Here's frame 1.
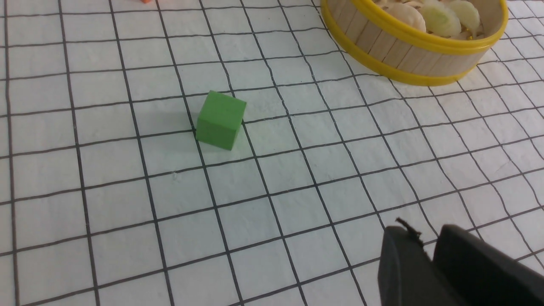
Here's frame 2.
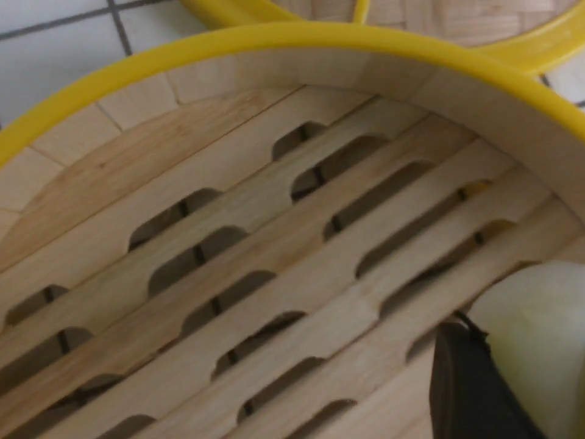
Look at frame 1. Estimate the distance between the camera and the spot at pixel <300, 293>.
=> Approximately 31.0 centimetres.
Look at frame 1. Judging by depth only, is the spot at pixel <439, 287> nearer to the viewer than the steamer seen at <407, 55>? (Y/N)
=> Y
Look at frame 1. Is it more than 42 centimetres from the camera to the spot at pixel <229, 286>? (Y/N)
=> N
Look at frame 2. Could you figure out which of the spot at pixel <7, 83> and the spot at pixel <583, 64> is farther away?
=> That's the spot at pixel <583, 64>.
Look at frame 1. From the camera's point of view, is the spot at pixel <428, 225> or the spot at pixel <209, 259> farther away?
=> The spot at pixel <428, 225> sits farther back.
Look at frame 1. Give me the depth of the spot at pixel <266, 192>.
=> 35.2 centimetres, roughly.
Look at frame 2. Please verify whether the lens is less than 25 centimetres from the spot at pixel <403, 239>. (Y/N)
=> Y
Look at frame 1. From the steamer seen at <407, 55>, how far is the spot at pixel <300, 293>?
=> That's roughly 28.5 centimetres.
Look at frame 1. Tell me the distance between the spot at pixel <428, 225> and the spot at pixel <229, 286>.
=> It's about 20.5 centimetres.
